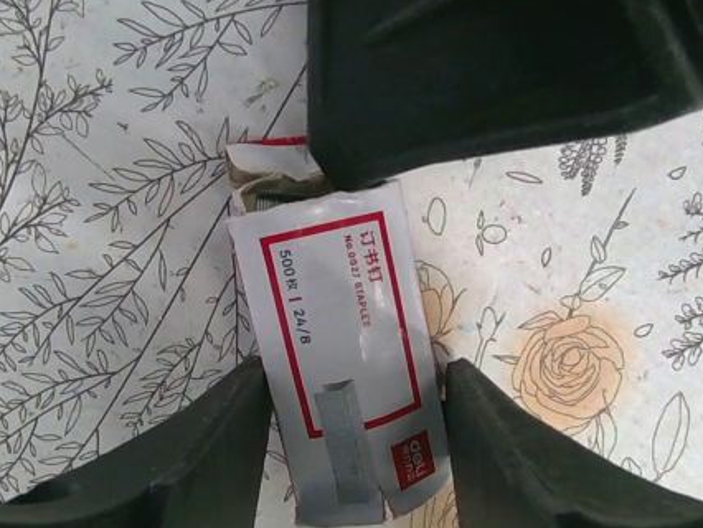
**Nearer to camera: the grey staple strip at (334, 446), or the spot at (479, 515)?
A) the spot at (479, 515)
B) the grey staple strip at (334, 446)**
A

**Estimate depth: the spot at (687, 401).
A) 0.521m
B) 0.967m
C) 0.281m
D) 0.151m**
D

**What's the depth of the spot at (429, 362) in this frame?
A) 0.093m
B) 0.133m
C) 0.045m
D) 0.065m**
B

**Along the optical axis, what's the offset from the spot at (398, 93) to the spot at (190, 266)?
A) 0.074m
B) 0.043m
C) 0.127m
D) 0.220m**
B

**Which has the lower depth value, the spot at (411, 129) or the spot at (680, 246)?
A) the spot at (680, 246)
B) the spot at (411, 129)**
B

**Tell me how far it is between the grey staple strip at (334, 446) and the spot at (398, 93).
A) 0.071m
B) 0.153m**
A

